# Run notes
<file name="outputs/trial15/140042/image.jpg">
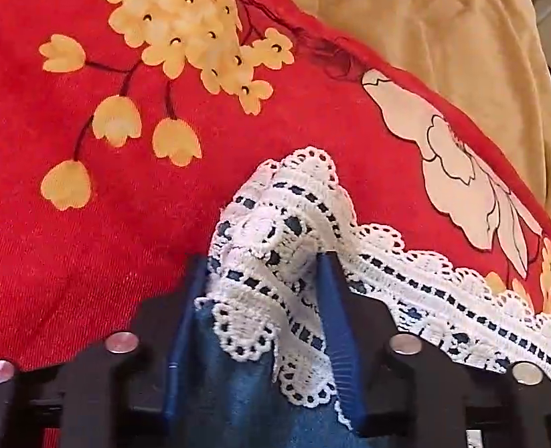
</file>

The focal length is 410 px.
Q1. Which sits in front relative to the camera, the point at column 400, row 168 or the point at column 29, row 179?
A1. the point at column 29, row 179

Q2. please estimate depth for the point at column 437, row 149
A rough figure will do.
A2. roughly 167 millimetres

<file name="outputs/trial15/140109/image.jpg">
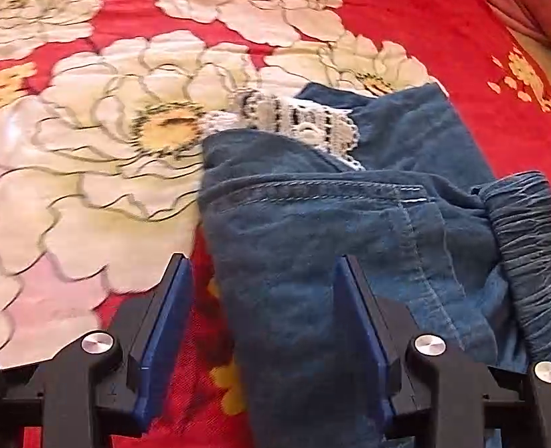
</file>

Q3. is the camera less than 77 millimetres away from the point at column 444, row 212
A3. no

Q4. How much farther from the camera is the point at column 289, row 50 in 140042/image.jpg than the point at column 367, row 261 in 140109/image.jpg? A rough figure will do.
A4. 31 millimetres

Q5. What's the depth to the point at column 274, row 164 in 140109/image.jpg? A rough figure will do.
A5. roughly 150 millimetres

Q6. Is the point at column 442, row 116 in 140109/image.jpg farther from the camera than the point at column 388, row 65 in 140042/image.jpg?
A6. yes

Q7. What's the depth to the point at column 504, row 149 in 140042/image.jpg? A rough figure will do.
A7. roughly 220 millimetres

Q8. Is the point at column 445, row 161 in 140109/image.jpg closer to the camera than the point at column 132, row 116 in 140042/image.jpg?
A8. no

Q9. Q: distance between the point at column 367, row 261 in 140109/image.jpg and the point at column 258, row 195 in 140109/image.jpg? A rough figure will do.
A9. roughly 43 millimetres

